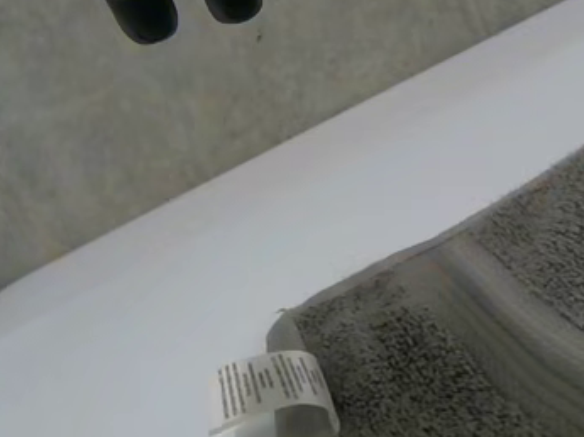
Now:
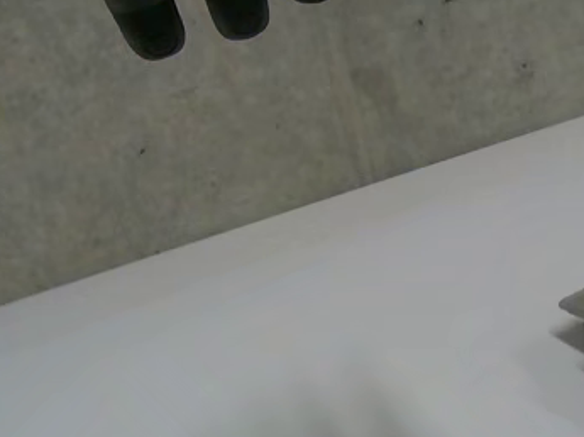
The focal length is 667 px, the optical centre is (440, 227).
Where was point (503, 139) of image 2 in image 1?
out of view
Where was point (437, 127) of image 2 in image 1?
out of view
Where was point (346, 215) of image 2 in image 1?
[471, 70]
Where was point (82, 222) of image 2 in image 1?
[216, 116]
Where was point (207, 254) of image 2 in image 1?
[341, 129]
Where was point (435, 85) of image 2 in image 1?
out of view
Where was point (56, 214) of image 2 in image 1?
[192, 111]
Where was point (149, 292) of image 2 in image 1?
[299, 168]
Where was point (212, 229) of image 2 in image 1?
[337, 107]
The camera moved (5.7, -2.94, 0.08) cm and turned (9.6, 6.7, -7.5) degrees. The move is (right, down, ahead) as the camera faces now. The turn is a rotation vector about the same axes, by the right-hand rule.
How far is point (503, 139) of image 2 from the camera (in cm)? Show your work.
Same point in image 1: out of view, so can't triangulate
Estimated depth ~ 78.2 cm
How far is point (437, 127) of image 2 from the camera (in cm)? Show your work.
Same point in image 1: out of view, so can't triangulate
Estimated depth ~ 74.9 cm
